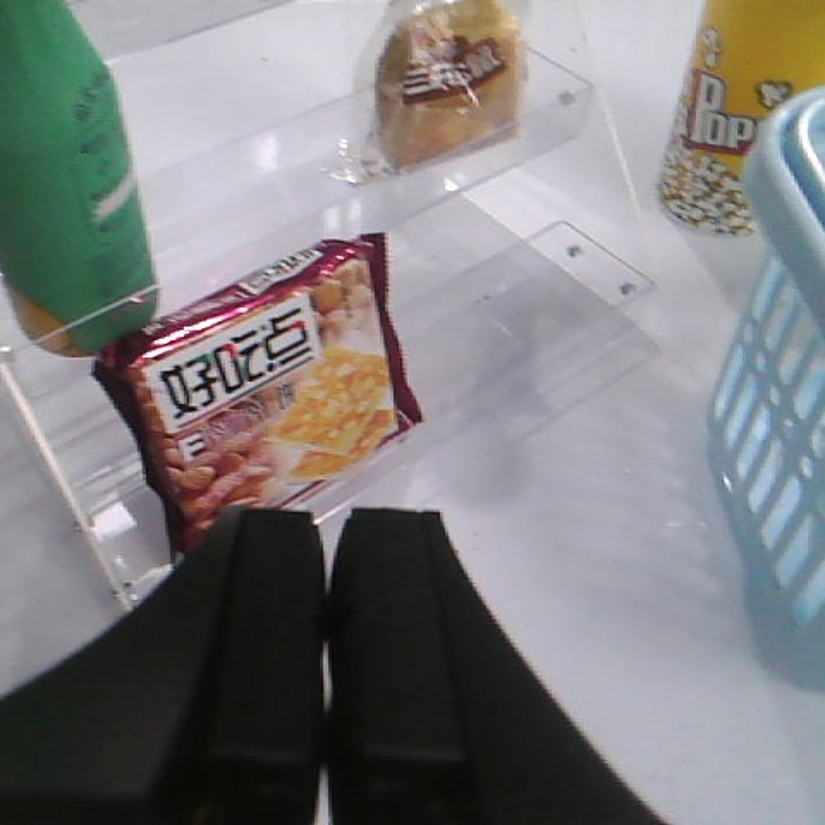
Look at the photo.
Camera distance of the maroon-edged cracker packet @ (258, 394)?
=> 377 millimeters or so.
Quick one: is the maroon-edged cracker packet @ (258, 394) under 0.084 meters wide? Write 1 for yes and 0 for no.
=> 0
